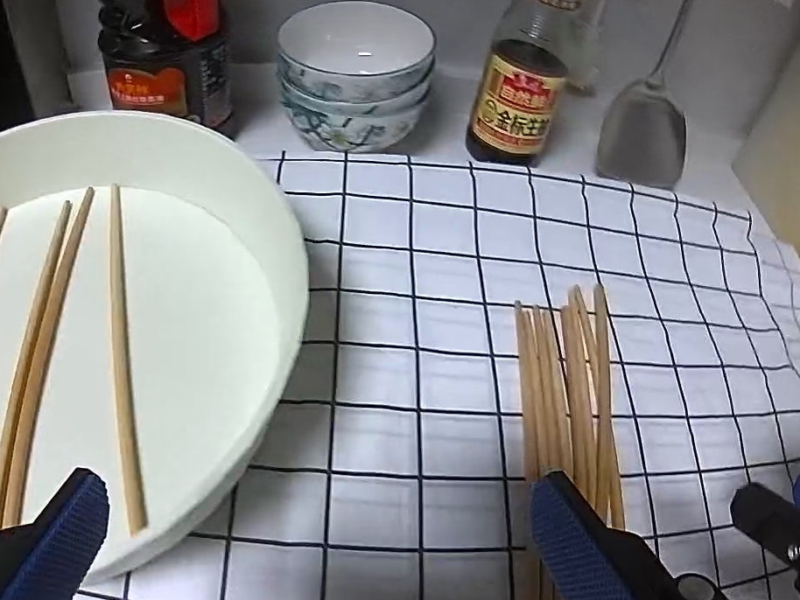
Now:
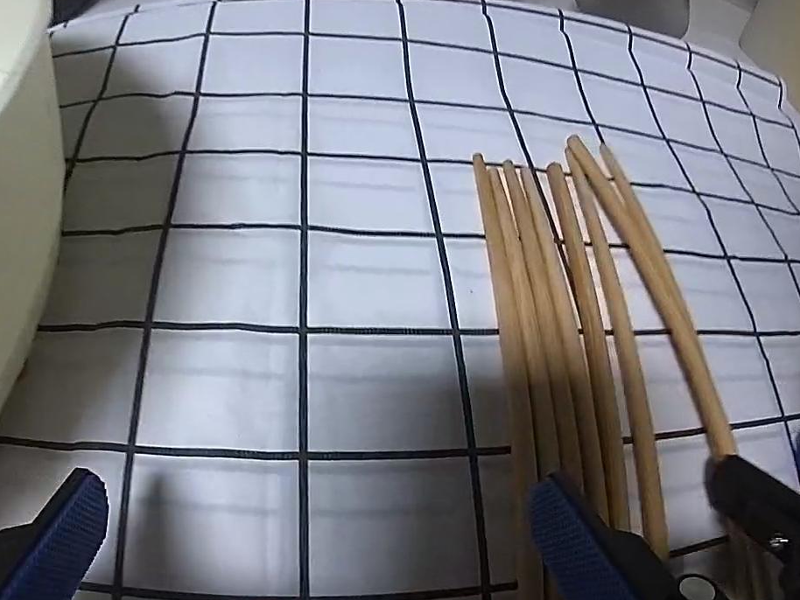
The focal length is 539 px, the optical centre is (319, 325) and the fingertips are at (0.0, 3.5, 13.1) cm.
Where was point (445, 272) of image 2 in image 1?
[495, 379]
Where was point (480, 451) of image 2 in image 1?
[509, 481]
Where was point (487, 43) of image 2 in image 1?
[529, 209]
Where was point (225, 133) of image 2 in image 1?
[361, 276]
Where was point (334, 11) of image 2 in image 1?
[428, 179]
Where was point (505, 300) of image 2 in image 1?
[527, 396]
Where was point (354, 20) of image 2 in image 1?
[442, 188]
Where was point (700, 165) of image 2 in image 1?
[670, 296]
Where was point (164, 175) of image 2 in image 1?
[329, 306]
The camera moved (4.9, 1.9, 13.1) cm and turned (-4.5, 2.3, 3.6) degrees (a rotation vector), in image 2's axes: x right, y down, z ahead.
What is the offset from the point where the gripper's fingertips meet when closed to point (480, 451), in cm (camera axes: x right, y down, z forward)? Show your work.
Match in image 1: (509, 481)
Lens distortion: too large to triangulate
Estimated depth: about 14.4 cm
Right of the camera: about 4.5 cm
Down from the camera: about 3.6 cm
Offset = (right, down, depth) - fingertips = (4.5, 3.6, 14.4) - (0.0, 3.5, 13.1) = (4.5, 0.1, 1.3) cm
Between the fingers? maybe
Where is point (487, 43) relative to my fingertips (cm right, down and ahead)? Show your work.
Match in image 1: (529, 209)
Lens distortion: too large to triangulate
Estimated depth: about 23.7 cm
Right of the camera: about 8.5 cm
Down from the camera: about -14.3 cm
Offset = (right, down, depth) - fingertips = (8.5, -14.3, 23.7) - (0.0, 3.5, 13.1) = (8.5, -17.8, 10.6) cm
Between the fingers? no
